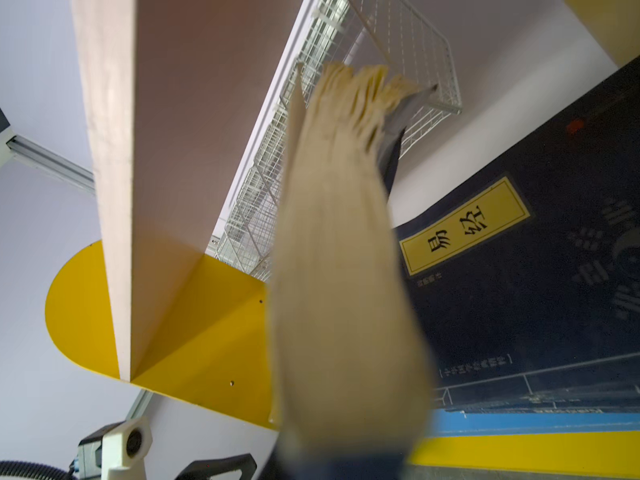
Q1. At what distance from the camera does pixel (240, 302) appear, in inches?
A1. I'd say 18.6 inches.

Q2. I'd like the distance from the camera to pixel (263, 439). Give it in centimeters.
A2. Somewhere near 73.6 centimeters.

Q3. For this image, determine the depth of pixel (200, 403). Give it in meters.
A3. Estimated at 0.386 meters.

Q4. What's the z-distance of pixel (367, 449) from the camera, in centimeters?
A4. Its depth is about 6.5 centimeters.

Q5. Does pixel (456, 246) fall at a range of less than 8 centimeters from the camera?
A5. No

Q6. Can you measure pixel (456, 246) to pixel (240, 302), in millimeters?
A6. That's roughly 375 millimeters.

